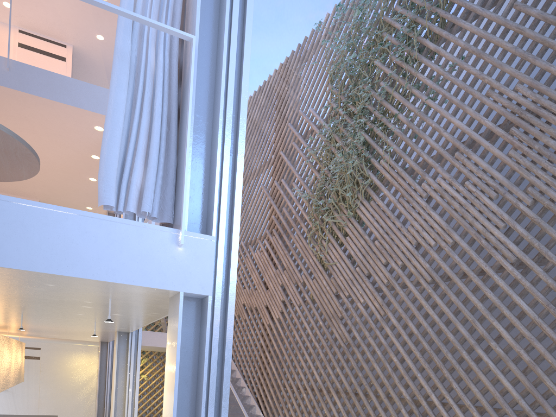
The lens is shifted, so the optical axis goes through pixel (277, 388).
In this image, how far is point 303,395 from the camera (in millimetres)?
3833

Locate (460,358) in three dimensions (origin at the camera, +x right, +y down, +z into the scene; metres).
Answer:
(1.06, -0.17, 2.59)

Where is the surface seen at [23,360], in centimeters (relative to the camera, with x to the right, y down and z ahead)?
(-266, -29, 465)

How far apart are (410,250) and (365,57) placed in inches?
68.3

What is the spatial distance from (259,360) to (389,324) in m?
1.61

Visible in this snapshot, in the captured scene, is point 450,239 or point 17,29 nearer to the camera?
point 450,239

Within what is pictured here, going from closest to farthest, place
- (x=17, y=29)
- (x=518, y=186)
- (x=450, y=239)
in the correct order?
(x=518, y=186)
(x=450, y=239)
(x=17, y=29)

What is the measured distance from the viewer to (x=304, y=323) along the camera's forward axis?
386 centimetres

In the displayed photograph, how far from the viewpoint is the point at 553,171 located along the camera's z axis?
2.13m

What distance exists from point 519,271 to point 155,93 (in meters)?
3.30

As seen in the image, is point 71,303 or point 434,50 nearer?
point 71,303

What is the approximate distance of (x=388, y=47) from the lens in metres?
3.19

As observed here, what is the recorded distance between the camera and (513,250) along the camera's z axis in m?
2.28

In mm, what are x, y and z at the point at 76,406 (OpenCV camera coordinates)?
(-2837, 257, 6283)

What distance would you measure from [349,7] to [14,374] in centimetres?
408

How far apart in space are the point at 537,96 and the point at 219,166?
1.92 meters

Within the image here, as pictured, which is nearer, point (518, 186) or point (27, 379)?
point (518, 186)

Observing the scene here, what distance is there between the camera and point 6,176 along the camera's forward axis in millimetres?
1727

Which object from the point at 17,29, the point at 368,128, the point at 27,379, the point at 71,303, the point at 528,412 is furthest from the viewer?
the point at 27,379

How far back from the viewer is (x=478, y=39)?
101 inches

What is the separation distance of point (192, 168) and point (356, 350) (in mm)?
2196

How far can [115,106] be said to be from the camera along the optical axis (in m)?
1.20

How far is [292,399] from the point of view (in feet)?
13.1
